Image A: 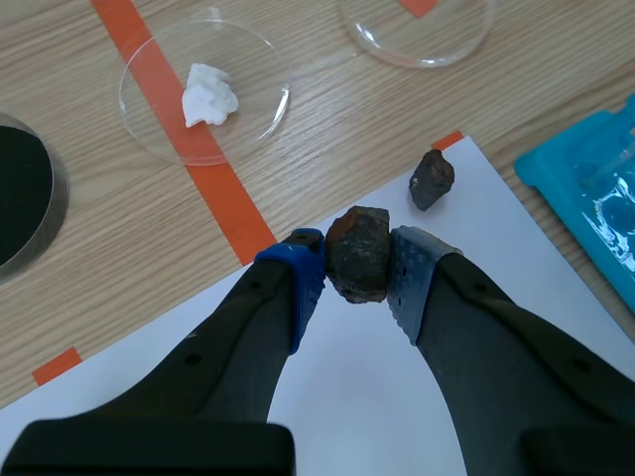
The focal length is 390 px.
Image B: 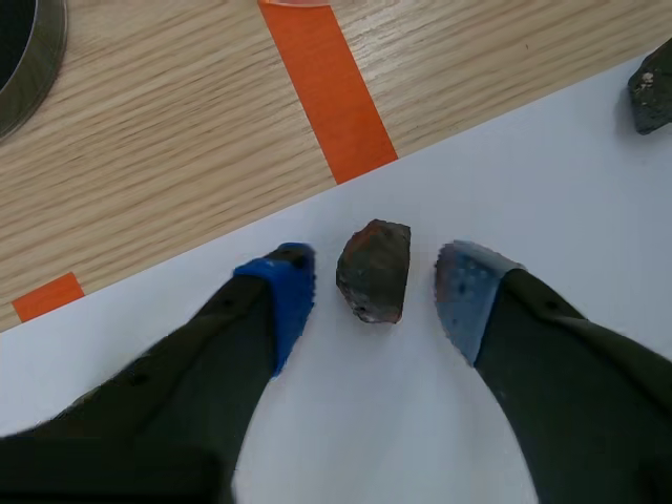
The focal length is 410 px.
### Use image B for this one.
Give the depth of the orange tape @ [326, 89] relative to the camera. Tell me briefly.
It's 124 millimetres away.

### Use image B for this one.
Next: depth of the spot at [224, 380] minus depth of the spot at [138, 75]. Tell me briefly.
Around -34 millimetres, I think.

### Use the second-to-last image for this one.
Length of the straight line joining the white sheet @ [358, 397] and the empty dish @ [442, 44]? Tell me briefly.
Looks like 198 millimetres.

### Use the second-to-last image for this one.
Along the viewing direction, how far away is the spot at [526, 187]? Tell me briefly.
Close to 203 millimetres.

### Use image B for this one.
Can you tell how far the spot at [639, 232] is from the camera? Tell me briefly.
Maybe 123 millimetres.

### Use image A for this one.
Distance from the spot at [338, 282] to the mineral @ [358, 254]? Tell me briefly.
roughly 13 millimetres

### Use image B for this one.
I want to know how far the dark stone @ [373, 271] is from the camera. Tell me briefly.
Somewhere near 112 millimetres.

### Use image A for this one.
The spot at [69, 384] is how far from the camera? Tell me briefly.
I'd estimate 168 millimetres.

